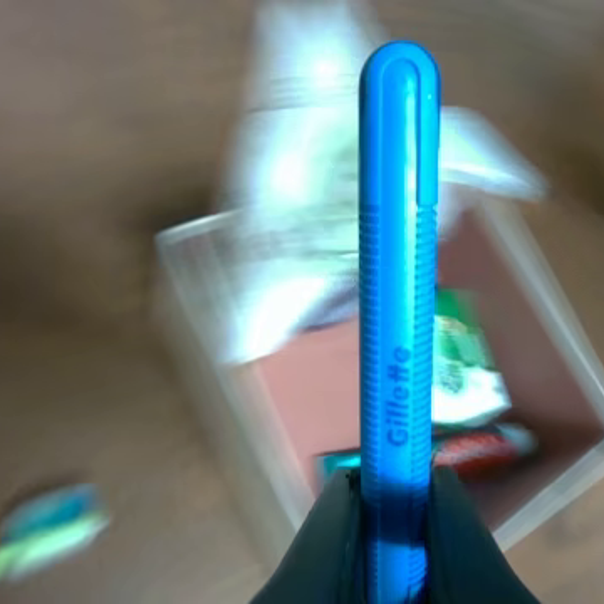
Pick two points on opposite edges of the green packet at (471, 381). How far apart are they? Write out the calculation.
Physical size ≈ 7.6 cm
Edges: (470, 426), (473, 313)
Apparent size = √((473 - 470)² + (426 - 313)²) = 113 px
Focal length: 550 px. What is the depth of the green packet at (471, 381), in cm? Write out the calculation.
Distance from the camera = focal length × physical size / apparent size = 550 × 7.6 / 113 = 37.0 cm
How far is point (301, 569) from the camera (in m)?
0.06
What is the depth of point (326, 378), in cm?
34.5
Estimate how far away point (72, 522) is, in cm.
26.2
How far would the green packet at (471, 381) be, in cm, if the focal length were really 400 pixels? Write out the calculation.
Distance from the camera = focal length × physical size / apparent size = 400 × 7.6 / 113 = 26.9 cm
